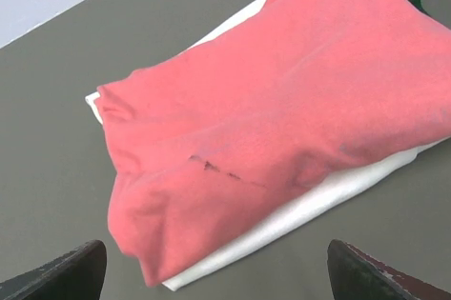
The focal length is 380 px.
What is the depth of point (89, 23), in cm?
48.9
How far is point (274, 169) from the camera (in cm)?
22.0
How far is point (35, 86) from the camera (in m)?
0.466
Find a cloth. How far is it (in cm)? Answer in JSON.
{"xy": [338, 78], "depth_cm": 23.5}
